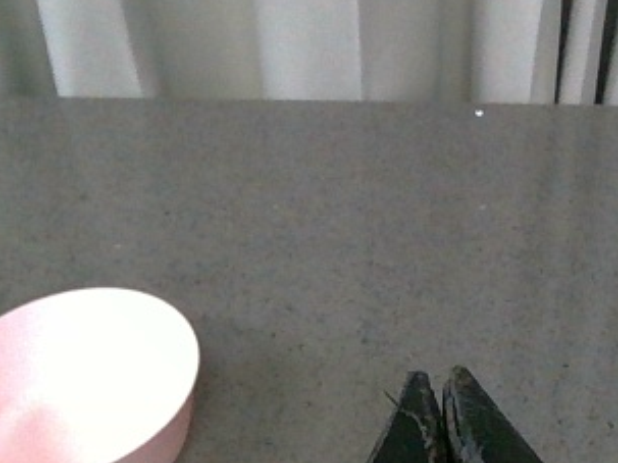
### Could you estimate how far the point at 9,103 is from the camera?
71.0 cm

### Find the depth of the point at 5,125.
67.3 cm

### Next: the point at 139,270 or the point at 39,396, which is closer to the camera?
the point at 39,396

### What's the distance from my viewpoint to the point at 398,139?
63.1 cm

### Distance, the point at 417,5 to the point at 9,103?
35.5 cm

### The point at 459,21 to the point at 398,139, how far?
13.4 cm

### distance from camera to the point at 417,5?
65.5 cm

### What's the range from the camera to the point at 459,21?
68.3 cm

